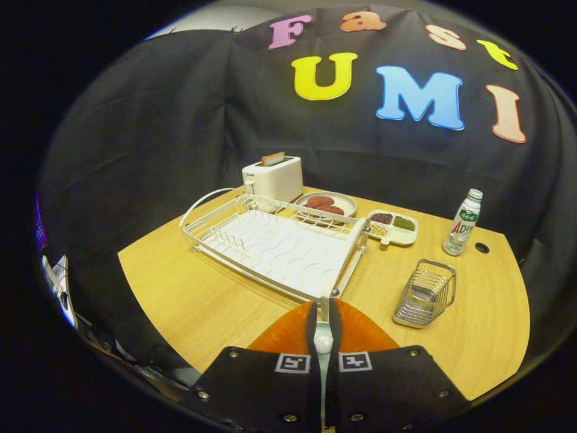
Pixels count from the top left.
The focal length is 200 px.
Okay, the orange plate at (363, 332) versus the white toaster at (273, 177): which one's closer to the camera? the orange plate
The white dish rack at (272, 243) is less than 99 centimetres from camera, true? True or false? true
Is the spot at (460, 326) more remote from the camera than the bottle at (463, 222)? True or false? false
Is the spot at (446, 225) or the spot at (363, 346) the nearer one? the spot at (363, 346)
